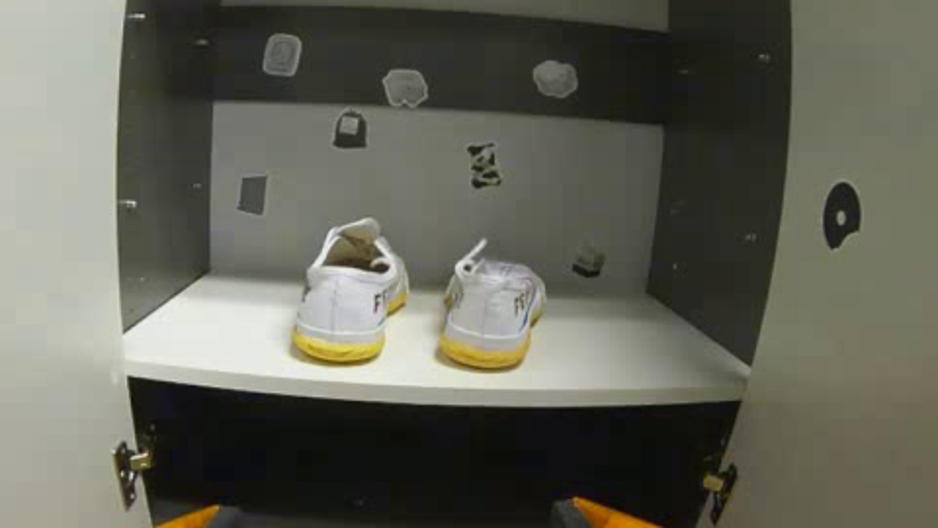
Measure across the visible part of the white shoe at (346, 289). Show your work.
Real size ~ 7.2 cm
Endpoints: (308, 269), (393, 314)
Size in pixels = sqrt((393 - 308)**2 + (314 - 269)**2) = 96 px
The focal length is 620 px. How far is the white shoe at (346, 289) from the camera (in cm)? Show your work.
Distance from the camera = focal length * real size / size in pixels = 620 * 7.2 / 96 = 46.5 cm
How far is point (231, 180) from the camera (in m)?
0.67
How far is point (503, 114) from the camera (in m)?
0.64
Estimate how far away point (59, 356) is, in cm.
33.1
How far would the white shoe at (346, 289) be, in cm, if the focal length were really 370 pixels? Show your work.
Distance from the camera = focal length * real size / size in pixels = 370 * 7.2 / 96 = 27.8 cm
